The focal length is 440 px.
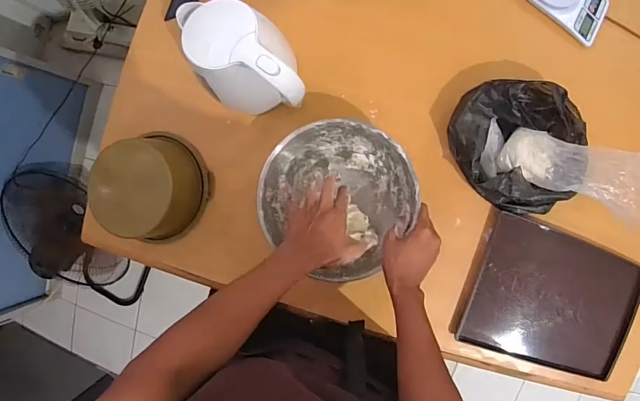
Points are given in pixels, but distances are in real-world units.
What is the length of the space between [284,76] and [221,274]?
0.363m

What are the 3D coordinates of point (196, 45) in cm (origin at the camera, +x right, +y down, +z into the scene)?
(-15.9, -20.5, 52.9)

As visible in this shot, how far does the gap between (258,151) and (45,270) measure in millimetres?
936

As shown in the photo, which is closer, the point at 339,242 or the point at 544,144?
the point at 339,242

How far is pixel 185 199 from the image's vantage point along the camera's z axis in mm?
737

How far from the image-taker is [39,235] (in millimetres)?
1165

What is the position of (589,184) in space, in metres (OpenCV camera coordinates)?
(0.398, -0.034, 0.552)

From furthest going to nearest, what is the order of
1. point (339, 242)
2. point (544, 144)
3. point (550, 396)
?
point (550, 396), point (544, 144), point (339, 242)

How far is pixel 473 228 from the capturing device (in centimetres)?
71.4

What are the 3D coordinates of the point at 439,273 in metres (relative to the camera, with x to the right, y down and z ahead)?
(0.211, 0.124, 0.734)

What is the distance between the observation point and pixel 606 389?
0.688 metres

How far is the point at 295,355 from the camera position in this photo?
499 mm

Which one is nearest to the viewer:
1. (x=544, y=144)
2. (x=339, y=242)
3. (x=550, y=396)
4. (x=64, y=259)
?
(x=339, y=242)

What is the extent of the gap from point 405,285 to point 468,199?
0.744ft

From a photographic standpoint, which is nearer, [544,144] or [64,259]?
[544,144]

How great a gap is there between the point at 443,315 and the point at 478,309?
0.064 meters

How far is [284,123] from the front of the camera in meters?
0.758

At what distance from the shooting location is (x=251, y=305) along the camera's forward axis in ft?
1.530

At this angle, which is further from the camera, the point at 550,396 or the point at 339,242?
the point at 550,396

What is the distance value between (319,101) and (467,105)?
0.823 feet

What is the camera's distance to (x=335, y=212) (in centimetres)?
61.2

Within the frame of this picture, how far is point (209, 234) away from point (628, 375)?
2.915 feet

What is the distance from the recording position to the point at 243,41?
0.521 m
